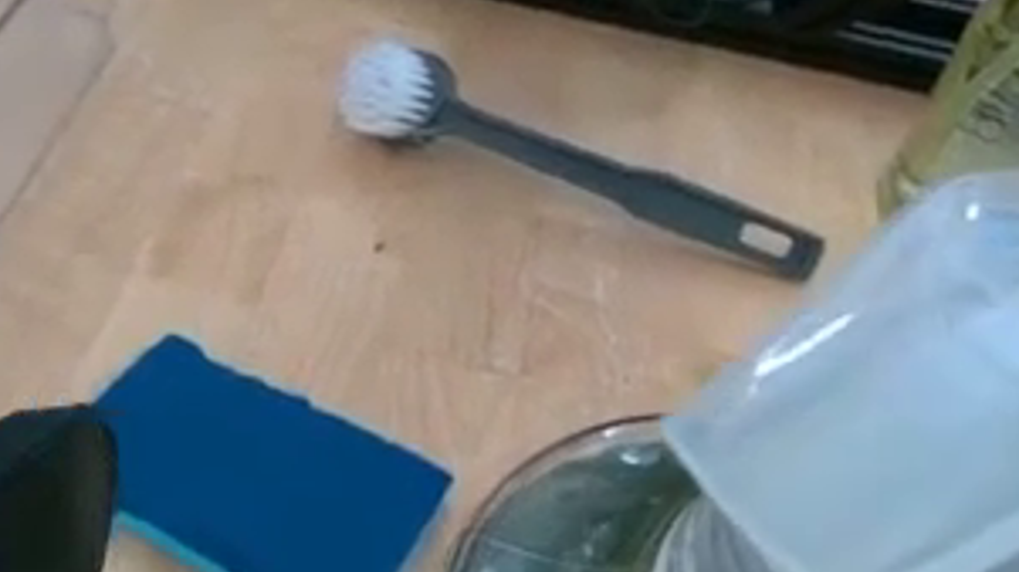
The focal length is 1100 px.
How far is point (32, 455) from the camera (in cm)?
8.8
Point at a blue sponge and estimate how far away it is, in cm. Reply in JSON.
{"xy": [272, 495], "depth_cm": 31.5}
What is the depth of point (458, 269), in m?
0.406
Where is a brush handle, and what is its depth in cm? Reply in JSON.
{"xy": [678, 208], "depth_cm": 42.8}
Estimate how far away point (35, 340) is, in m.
0.360
